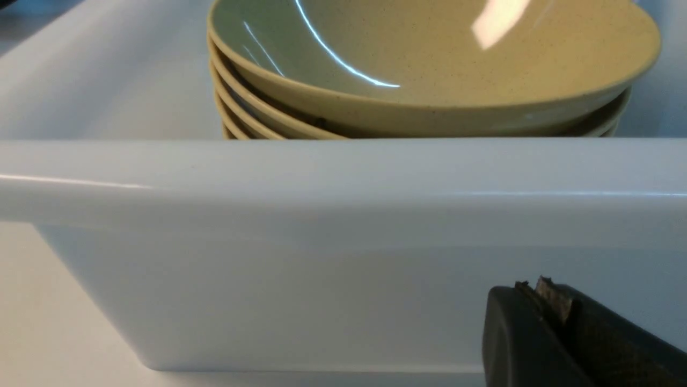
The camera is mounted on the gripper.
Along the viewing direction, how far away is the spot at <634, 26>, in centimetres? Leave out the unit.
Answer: 24.6
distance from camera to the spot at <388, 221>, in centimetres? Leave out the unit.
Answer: 13.5
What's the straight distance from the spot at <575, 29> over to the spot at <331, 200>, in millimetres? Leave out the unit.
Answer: 228
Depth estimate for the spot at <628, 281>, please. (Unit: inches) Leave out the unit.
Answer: 7.2
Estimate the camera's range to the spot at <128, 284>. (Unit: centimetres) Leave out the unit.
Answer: 19.6
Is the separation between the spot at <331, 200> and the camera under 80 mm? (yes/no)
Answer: no
